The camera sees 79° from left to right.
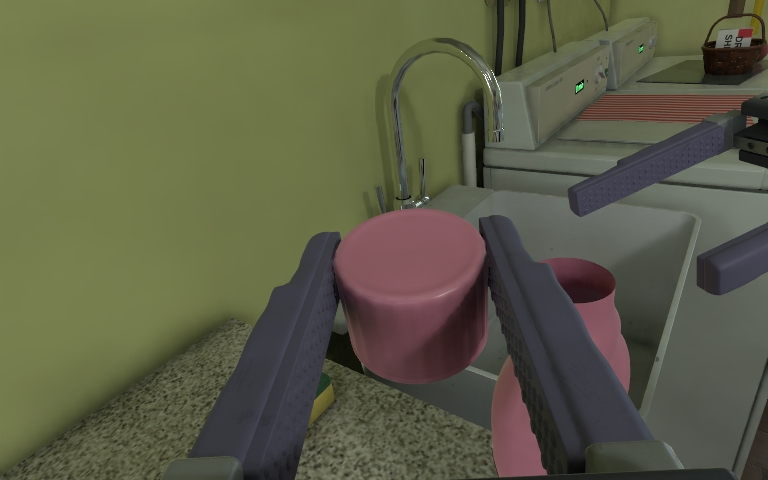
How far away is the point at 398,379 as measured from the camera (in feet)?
0.487

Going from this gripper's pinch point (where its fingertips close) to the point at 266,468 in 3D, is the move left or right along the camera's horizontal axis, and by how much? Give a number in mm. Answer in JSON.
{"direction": "left", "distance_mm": 30}

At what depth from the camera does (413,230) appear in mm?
154

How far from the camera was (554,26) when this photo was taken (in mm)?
1532

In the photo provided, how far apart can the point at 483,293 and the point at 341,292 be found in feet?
0.144

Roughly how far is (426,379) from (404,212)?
0.057 meters

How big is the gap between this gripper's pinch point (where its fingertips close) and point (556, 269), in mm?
132

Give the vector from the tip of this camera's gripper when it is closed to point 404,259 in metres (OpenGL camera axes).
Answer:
(-0.003, -0.004, 0.025)

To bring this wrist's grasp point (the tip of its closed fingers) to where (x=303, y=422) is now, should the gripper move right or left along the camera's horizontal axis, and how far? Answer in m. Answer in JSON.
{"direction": "left", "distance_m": 0.027}

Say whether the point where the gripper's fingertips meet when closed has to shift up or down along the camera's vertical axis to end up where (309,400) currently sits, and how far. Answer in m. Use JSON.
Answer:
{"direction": "down", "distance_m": 0.035}

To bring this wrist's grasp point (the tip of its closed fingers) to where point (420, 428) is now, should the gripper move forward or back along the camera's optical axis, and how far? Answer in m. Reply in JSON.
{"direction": "forward", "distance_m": 0.290}

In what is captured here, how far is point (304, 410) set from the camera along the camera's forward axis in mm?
105

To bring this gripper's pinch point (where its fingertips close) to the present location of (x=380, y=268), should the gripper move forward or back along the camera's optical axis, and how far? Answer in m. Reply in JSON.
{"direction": "back", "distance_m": 0.027}

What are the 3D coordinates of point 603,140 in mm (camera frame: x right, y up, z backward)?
(512, 232, -1081)

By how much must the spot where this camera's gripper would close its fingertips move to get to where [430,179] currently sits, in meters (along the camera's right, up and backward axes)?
(0.097, 0.141, -0.895)

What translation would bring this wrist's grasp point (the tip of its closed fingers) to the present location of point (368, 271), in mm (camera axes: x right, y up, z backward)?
(-14, -8, 28)

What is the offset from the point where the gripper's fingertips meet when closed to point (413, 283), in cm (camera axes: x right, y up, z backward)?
(-0.1, -1.1, 3.5)

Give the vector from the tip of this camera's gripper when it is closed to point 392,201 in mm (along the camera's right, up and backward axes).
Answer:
(8, 81, -788)

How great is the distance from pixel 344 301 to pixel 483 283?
43 mm

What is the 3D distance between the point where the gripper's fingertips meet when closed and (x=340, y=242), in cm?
2.8
